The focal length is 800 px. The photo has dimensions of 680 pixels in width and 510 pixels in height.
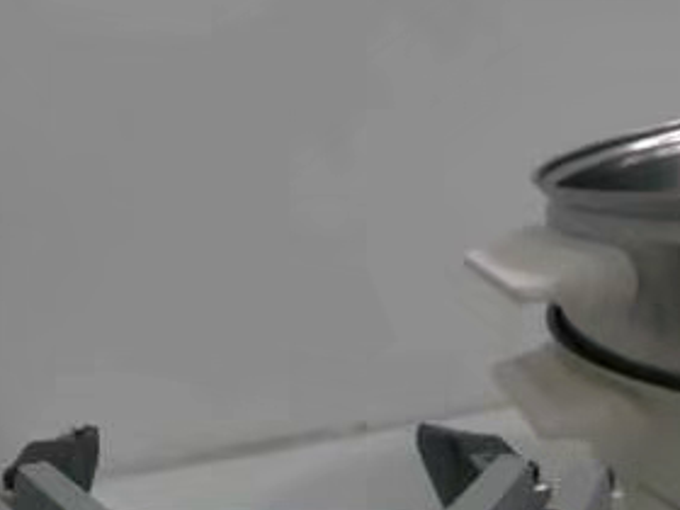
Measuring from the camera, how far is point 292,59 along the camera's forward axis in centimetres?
64.2

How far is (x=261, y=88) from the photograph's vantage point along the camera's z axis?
2.113 ft

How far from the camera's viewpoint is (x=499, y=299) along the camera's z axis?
2.256 ft

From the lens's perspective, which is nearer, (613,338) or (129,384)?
(613,338)

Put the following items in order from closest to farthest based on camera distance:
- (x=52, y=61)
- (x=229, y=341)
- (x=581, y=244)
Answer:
(x=581, y=244), (x=52, y=61), (x=229, y=341)

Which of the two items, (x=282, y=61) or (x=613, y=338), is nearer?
(x=613, y=338)

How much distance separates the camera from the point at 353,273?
26.62 inches

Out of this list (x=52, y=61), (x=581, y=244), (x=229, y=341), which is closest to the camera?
(x=581, y=244)

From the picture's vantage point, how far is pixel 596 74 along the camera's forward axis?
66.1cm

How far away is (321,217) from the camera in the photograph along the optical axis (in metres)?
0.666

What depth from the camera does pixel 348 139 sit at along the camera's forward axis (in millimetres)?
657

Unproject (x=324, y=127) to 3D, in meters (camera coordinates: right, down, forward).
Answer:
(-0.015, -0.103, 0.653)

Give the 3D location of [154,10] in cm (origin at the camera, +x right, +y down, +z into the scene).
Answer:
(-14.9, -19.5, 62.7)

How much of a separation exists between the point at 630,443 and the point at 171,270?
1.371 feet

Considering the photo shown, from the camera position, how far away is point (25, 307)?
661 millimetres

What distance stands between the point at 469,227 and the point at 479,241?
0.048 ft

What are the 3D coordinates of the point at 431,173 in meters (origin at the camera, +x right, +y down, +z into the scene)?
(0.070, -0.065, 0.666)

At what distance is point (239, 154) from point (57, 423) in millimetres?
288

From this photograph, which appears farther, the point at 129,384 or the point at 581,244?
the point at 129,384

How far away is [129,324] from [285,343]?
0.134 metres

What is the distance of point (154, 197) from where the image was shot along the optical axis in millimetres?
653

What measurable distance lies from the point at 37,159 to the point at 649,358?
49.5 centimetres

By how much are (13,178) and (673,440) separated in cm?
52.5
